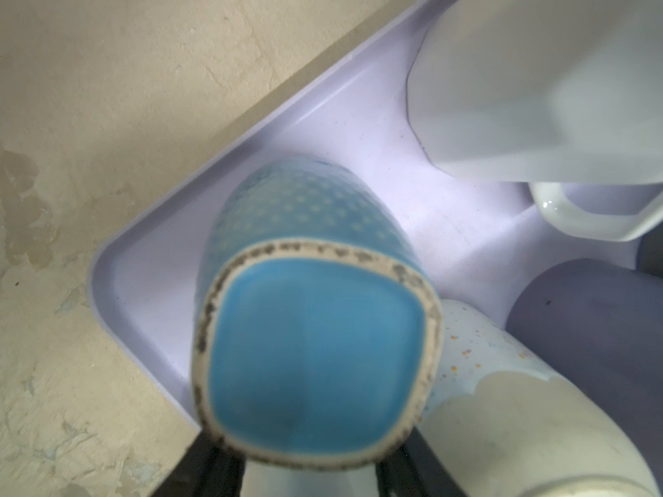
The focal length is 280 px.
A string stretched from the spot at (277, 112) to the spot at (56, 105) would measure 11 cm.
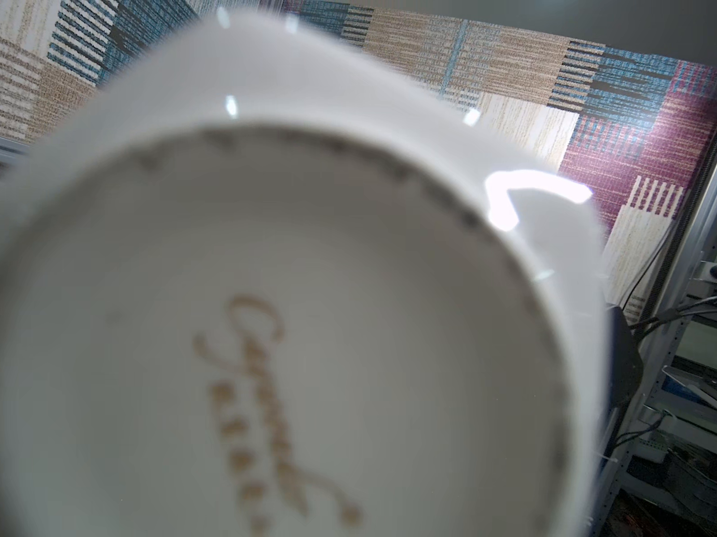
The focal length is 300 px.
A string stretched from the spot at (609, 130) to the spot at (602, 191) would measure 12 cm.
